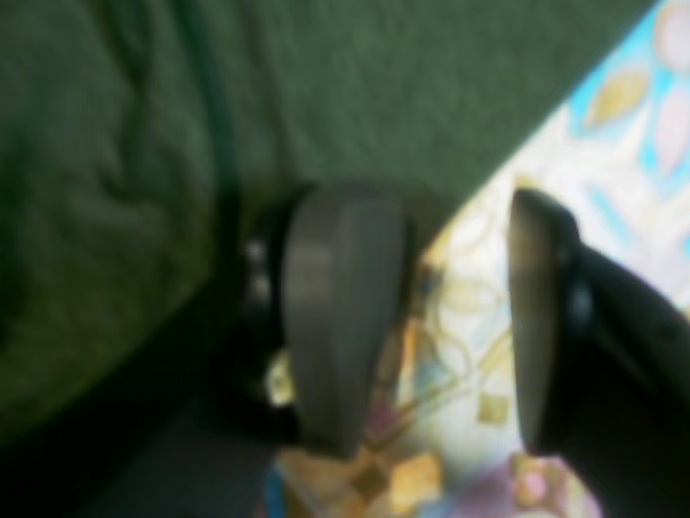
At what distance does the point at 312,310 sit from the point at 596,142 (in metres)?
0.09

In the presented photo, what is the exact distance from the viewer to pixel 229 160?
0.14 meters

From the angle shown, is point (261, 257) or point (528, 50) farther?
point (528, 50)

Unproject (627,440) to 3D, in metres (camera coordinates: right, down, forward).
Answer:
(0.035, 0.023, 0.073)

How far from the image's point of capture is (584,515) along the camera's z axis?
14.5 cm

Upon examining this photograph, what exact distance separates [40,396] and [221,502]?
8.0cm

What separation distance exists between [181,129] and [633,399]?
0.10 meters

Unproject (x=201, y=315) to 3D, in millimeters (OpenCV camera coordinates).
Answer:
(-19, 8, 88)

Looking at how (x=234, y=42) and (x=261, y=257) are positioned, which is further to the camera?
(x=234, y=42)

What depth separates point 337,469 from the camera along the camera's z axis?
0.14 meters

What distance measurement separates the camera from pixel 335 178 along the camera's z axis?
0.14 m

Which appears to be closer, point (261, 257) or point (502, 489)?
point (261, 257)

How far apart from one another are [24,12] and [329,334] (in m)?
0.10

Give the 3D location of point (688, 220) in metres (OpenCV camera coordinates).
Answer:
(0.079, -0.009, 0.136)

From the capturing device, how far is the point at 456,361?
0.464 ft

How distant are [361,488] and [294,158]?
77 millimetres

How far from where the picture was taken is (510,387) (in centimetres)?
14.2

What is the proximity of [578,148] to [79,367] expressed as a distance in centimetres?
12.0

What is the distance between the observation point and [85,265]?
14.2 cm

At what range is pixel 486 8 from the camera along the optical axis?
133 millimetres

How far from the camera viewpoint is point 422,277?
139 millimetres
